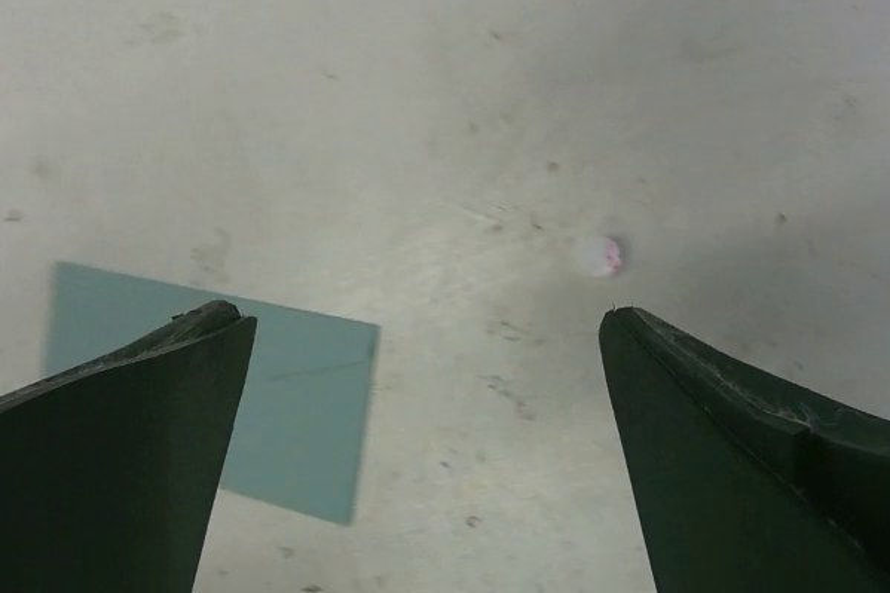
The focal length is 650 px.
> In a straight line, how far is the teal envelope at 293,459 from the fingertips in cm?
I'd put it at 24.5 cm.
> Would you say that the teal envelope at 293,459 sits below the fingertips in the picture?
Yes.
